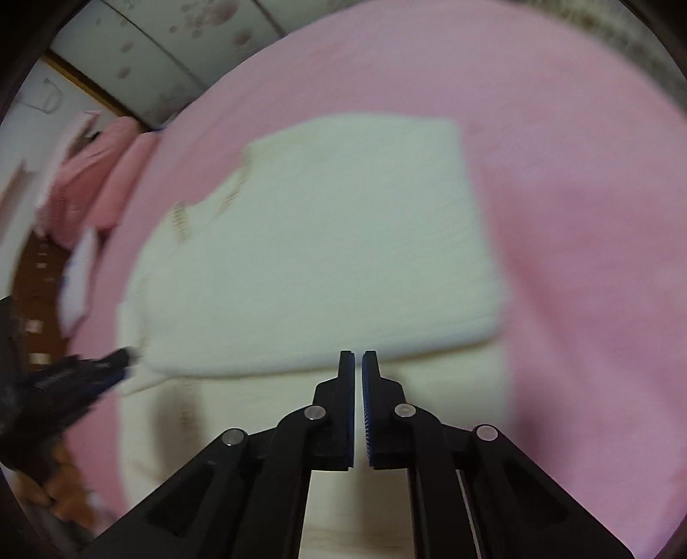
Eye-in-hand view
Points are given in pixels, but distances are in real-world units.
direct distance point (422, 346)–point (333, 515) - 12.4 cm
distance point (433, 397) to point (304, 399) - 7.9 cm
point (440, 412)–point (507, 299) distance - 7.1 cm
point (440, 412) depth (from camera) - 12.2 cm
camera range to point (333, 515) - 12.1 cm
point (507, 299) camera distance - 12.7 cm
